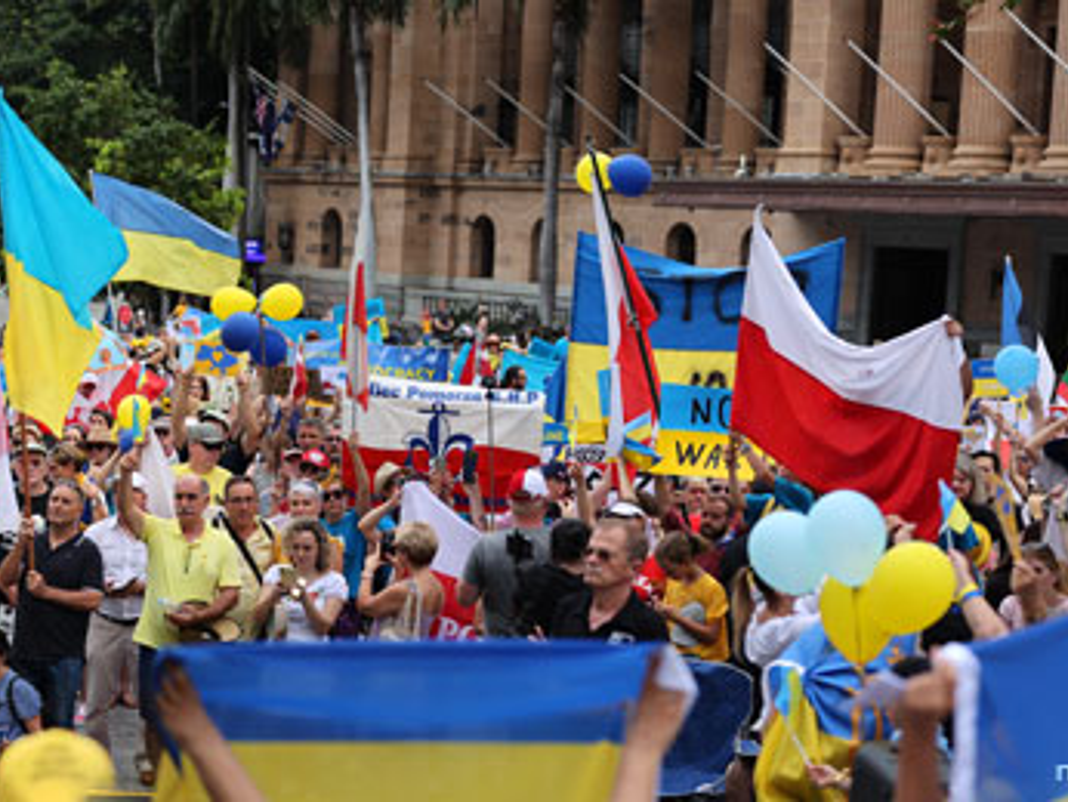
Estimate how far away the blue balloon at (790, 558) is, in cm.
723.0
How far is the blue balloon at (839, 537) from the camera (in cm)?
695.3
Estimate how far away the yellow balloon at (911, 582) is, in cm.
700.8
